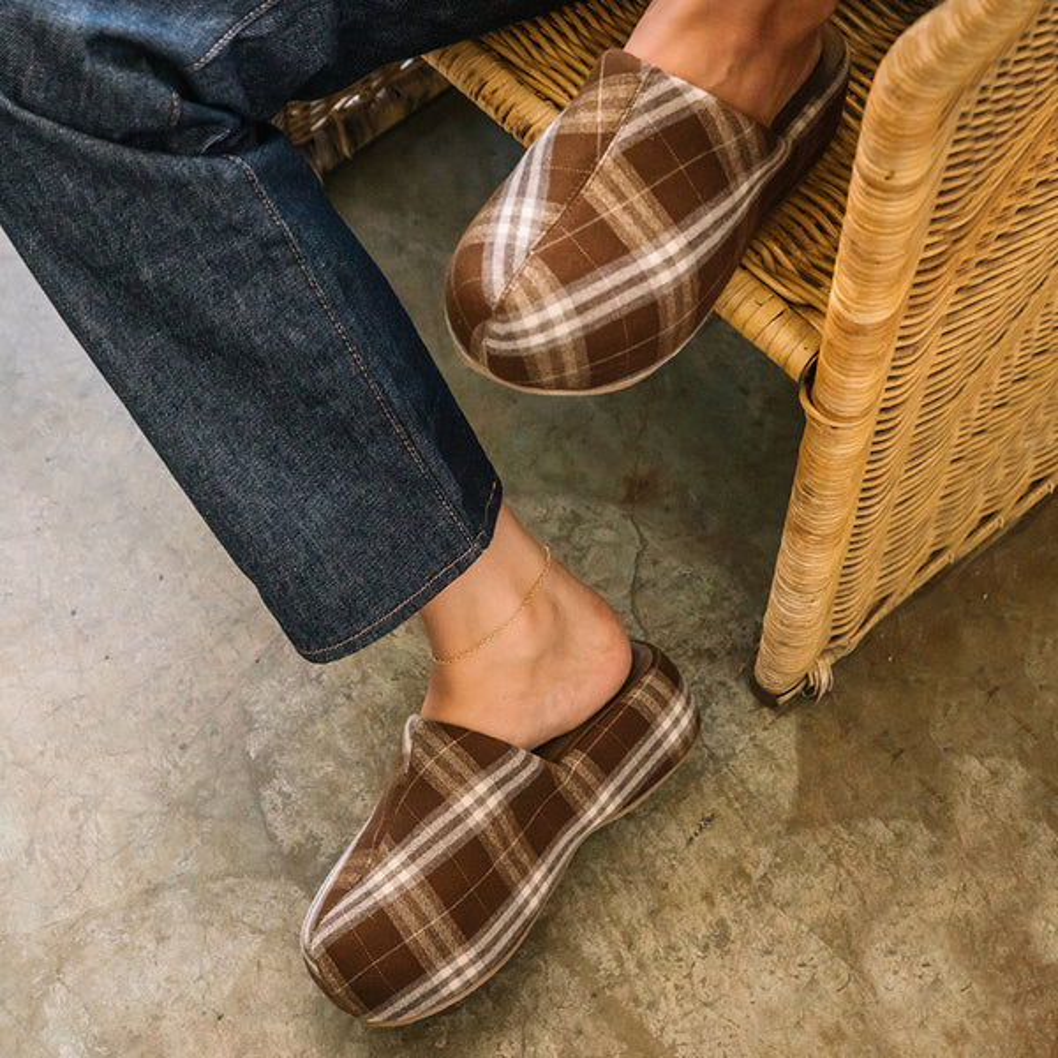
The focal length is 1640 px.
width of the plaid slip-on shoe near (626, 224)?
a: 2.3 centimeters
b: 10.2 centimeters
c: 4.8 centimeters
d: 21.4 centimeters
b: 10.2 centimeters
Given the plaid slip-on shoe near (626, 224) and the gold ankle chain near (506, 623), return the one closer to the camera.
a: the plaid slip-on shoe
b: the gold ankle chain
a: the plaid slip-on shoe
